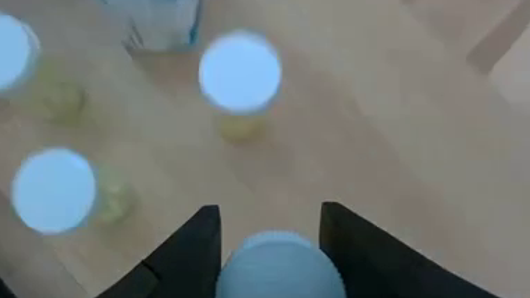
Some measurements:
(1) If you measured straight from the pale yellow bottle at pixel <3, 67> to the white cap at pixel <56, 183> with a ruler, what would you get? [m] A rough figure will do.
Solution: roughly 0.04 m
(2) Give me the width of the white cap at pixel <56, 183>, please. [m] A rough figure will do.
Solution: That'd be about 0.03 m.
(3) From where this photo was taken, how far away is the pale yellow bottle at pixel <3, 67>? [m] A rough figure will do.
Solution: About 0.14 m from the camera.
